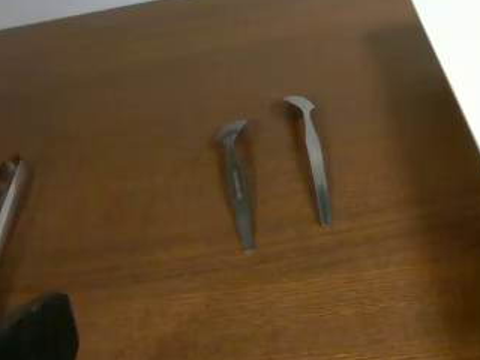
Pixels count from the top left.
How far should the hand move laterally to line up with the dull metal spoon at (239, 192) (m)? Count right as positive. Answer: -0.047
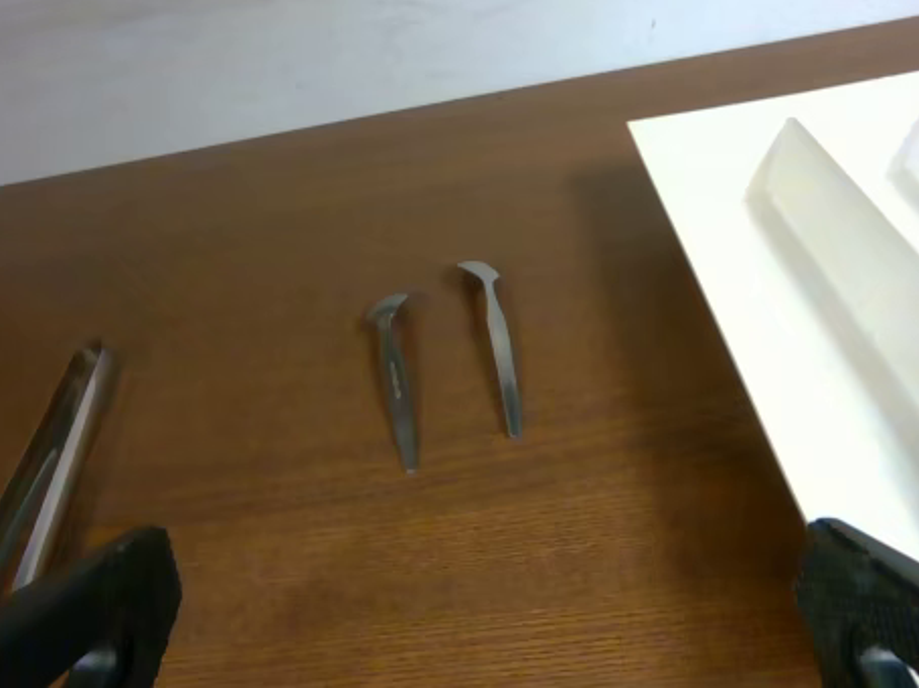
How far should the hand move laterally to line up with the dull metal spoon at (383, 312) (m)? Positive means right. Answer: -0.062
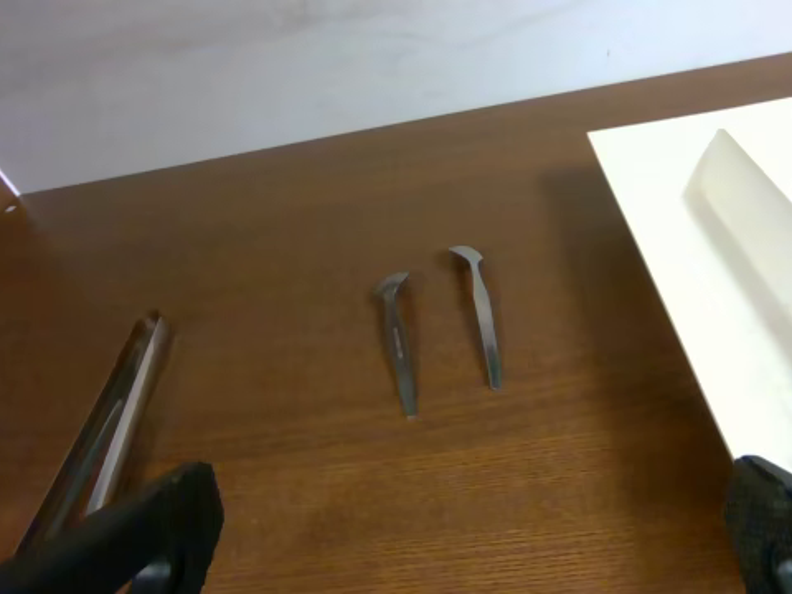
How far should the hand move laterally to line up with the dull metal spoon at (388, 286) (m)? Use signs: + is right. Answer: -0.062
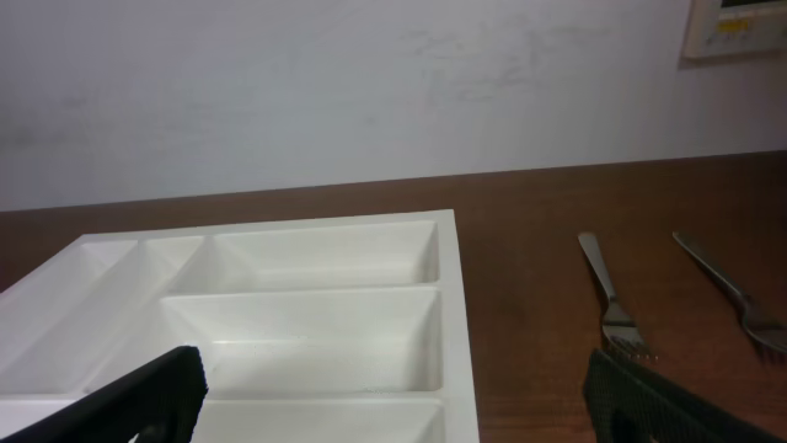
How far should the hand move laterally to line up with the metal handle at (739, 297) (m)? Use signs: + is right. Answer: 0.288
